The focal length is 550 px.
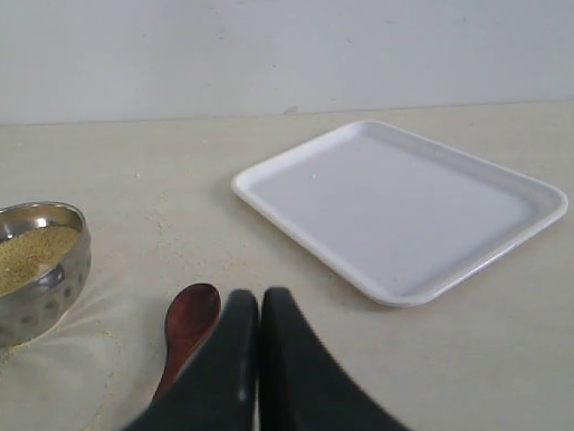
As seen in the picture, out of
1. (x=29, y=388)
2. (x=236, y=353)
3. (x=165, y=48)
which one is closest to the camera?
(x=236, y=353)

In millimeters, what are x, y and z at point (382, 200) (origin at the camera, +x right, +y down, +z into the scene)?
(87, -14, 508)

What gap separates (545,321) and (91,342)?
0.315 m

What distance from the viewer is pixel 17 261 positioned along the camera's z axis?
1.481 feet

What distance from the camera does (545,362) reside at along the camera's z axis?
34.3cm

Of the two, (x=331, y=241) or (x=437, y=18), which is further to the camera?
(x=437, y=18)

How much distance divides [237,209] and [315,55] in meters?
0.236

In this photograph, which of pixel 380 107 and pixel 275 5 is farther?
pixel 380 107

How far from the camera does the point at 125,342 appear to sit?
408mm

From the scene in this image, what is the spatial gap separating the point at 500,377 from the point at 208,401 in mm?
304

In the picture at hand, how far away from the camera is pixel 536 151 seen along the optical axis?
541 millimetres

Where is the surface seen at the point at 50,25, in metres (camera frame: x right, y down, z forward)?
(-0.314, -0.253, 0.710)

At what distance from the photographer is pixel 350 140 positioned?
617mm

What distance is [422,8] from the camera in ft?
1.948

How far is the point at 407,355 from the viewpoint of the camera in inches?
14.21

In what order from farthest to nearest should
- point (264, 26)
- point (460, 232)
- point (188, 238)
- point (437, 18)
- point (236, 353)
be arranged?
point (264, 26) → point (437, 18) → point (188, 238) → point (460, 232) → point (236, 353)

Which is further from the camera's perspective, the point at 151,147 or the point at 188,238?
the point at 151,147

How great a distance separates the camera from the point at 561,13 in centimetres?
56.7

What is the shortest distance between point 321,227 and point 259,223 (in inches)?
2.34

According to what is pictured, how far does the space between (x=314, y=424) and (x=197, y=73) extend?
0.679 metres

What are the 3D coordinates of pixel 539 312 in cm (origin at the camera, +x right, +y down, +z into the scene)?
(16.5, 6.2, 37.6)

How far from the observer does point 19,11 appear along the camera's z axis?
0.709 metres

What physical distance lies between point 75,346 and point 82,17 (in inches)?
18.31
